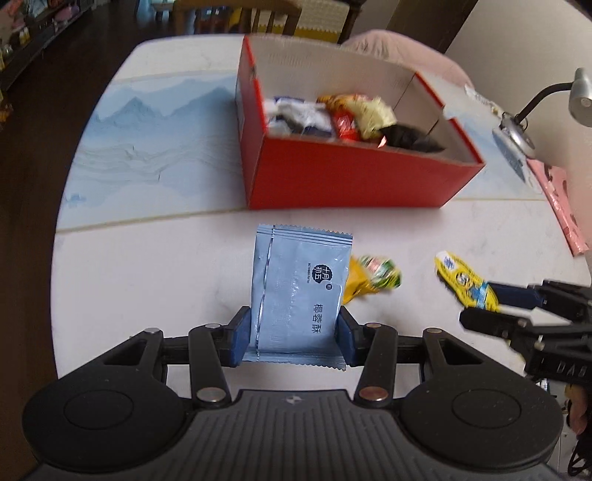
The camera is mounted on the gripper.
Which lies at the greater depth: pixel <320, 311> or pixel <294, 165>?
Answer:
pixel <294, 165>
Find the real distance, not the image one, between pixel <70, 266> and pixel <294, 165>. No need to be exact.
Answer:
roughly 24cm
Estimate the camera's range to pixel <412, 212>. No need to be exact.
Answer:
roughly 35cm
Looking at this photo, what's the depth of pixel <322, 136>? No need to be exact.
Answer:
roughly 35cm
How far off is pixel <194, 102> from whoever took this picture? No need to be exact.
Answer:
roughly 34cm
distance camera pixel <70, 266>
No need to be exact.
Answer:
roughly 21cm
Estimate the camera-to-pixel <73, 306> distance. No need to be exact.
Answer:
roughly 20cm
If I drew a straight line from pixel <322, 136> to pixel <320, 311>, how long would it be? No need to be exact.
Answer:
roughly 28cm
